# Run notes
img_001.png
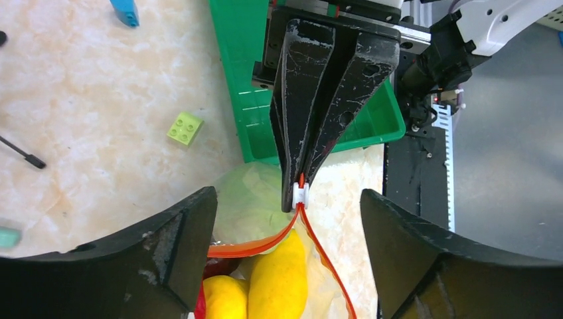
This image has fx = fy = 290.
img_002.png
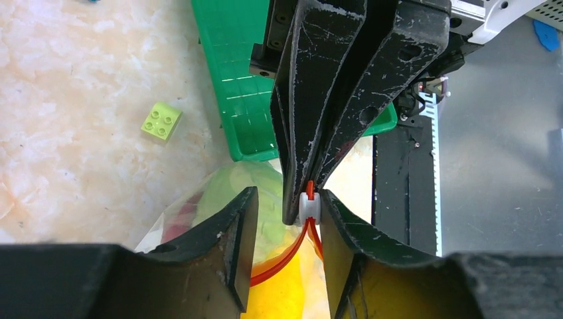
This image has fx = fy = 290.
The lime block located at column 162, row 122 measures 0.032 m across.
